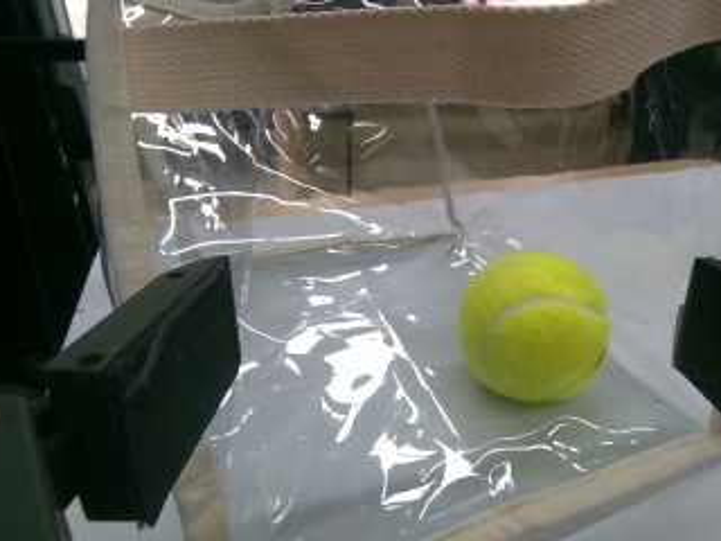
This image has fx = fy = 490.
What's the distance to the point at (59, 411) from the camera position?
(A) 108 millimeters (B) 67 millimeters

(B)

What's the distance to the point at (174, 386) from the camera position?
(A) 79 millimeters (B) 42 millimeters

(A)

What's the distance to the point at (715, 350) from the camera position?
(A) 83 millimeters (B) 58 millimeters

(A)

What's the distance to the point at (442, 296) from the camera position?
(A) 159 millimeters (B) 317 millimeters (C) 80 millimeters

(B)

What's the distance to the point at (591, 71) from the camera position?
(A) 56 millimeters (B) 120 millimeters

(B)

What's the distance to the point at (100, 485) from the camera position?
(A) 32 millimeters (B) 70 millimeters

(B)

